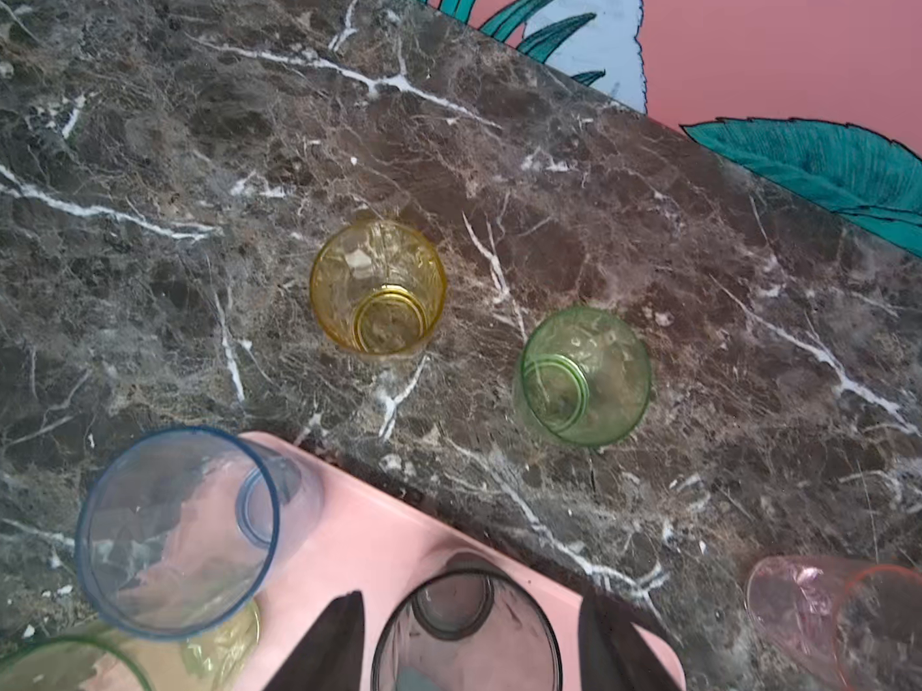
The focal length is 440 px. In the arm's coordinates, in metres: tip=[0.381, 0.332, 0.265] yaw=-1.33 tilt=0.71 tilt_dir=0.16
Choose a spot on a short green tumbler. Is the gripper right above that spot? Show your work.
Short green tumbler: pixel (584, 367)
Going straight down, the gripper lands at: (442, 526)
Offset right in the image ≈ 0.114 m
Offset up in the image ≈ 0.112 m
Image right, in the arm's axes = (cos(yaw), sin(yaw)) = (cos(-1.33), sin(-1.33)) = (0.238, -0.971)
Image up, in the arm's axes = (-sin(yaw), cos(yaw)) = (0.971, 0.238)
Move = offset right · image right + offset up · image up = 0.114 · (0.238, -0.971) + 0.112 · (0.971, 0.238) = (0.136, -0.084) m
Target = tip + move = (0.381, 0.332) + (0.136, -0.084) = (0.517, 0.248) m
Length of the move = √(0.136² + (-0.084)²) = 0.160 m
Lined up (within 0.02 m)? 0.160 ≥ 0.02, so no
